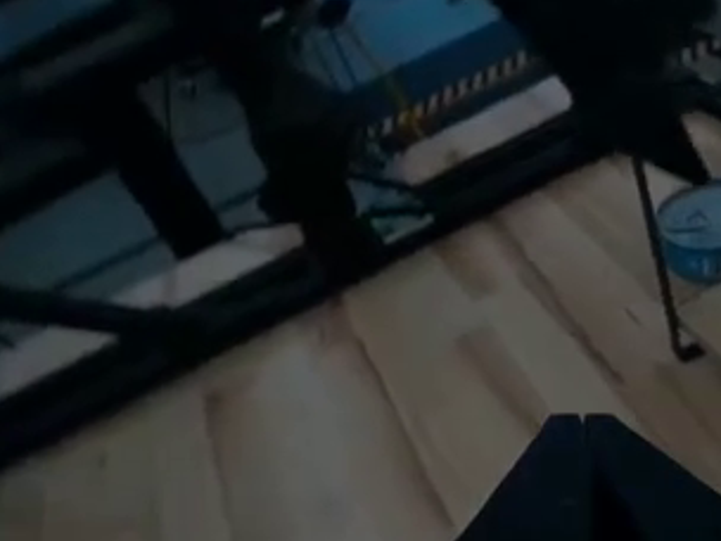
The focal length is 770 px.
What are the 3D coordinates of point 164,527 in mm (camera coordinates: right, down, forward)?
(-136, 184, 573)

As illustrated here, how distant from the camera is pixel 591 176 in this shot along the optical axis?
0.69 metres

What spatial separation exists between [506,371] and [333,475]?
0.468 feet

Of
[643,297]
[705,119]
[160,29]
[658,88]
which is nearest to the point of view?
[658,88]

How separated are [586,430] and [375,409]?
0.49m

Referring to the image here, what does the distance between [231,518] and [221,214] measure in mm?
747

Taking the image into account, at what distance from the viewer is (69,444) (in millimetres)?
694

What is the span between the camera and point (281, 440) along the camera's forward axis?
59.3cm

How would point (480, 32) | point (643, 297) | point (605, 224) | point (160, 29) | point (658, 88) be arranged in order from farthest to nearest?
point (480, 32) > point (160, 29) > point (605, 224) > point (643, 297) > point (658, 88)

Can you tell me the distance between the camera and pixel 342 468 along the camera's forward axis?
545 millimetres

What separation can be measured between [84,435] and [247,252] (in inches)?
8.81

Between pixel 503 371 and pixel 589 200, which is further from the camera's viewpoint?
pixel 589 200

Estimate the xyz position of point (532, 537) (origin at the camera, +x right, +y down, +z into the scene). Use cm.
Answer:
(1.5, 2.3, 6.5)

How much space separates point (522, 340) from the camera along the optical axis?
56.7cm

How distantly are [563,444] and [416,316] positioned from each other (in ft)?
1.82

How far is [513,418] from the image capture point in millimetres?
514

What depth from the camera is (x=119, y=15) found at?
3.683 ft

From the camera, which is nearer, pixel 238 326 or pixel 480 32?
pixel 238 326

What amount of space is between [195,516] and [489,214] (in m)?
0.36

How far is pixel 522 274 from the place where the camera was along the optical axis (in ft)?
2.05

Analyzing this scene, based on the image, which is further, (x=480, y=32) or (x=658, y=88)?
(x=480, y=32)

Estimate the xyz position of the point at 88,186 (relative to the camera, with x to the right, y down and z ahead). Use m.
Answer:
(-0.348, -0.109, 1.104)

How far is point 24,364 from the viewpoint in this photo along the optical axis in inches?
31.41
